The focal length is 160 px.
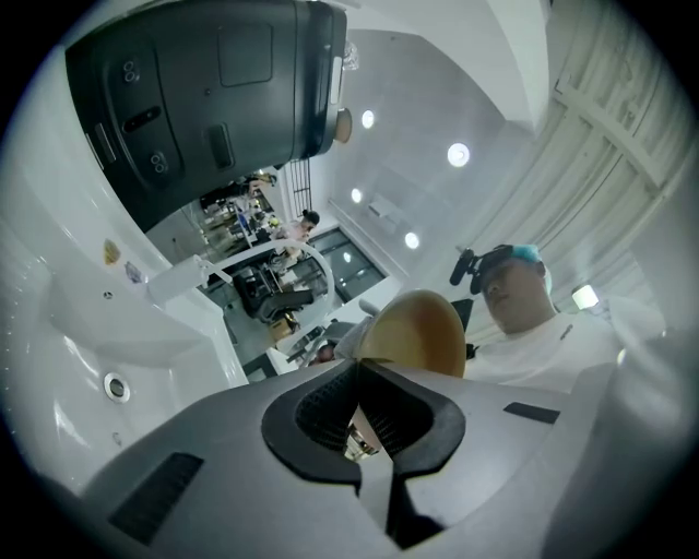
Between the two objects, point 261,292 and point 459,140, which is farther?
point 459,140

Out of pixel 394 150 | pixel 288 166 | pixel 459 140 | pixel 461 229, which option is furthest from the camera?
pixel 288 166

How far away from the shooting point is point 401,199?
4.257 m

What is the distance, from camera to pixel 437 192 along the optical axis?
11.151 ft

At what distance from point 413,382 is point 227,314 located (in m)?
2.509

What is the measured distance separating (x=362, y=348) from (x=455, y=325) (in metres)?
0.095

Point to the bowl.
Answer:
[419, 332]

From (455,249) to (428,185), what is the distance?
8.653 ft

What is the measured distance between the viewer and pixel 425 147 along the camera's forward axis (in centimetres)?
305.6

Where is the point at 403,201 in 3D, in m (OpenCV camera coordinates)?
(1.369, -2.155, 4.236)

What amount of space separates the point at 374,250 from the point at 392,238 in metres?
0.869

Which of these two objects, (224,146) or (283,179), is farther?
(283,179)

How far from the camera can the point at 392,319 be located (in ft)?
0.453

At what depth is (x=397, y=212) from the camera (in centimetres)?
456.6

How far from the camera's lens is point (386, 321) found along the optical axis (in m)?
0.136

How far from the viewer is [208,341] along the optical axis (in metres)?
0.332

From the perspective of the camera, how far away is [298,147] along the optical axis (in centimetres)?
43.1

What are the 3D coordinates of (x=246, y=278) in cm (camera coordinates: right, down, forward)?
(-103.3, -0.6, 144.1)

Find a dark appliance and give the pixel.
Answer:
(209, 98)
